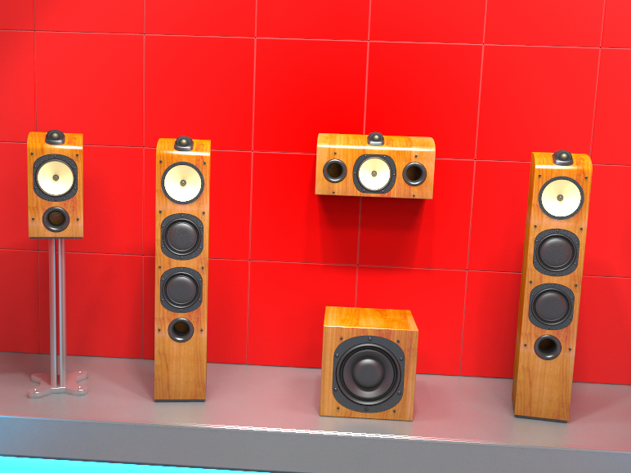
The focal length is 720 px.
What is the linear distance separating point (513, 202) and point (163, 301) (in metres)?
1.60

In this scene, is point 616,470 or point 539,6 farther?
point 539,6

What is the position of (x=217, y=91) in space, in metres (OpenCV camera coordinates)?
(-0.44, -0.65, 3.26)

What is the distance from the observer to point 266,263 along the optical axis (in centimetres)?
335

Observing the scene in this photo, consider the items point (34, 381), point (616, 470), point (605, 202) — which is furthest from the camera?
point (605, 202)

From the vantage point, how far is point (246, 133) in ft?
10.8

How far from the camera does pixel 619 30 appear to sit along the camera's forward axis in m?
3.16

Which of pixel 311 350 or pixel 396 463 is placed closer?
pixel 396 463

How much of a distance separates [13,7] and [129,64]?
22.7 inches

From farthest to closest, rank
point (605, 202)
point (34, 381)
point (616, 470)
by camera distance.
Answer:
point (605, 202)
point (34, 381)
point (616, 470)

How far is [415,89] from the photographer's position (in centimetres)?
323

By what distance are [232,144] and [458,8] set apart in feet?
3.77

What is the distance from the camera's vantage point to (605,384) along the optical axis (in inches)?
132

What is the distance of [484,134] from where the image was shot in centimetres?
324

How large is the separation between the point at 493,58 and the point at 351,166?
80cm

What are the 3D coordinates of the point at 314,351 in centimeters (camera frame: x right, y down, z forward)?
(-1, 54, 339)

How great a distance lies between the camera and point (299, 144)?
3.28 m

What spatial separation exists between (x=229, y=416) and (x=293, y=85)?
1.47m

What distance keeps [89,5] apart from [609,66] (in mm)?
2298

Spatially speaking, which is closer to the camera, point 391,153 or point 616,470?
point 616,470

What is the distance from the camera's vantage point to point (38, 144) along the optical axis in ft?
9.05

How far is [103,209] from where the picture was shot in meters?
3.35

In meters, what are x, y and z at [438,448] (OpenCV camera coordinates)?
(0.44, 0.76, 2.60)
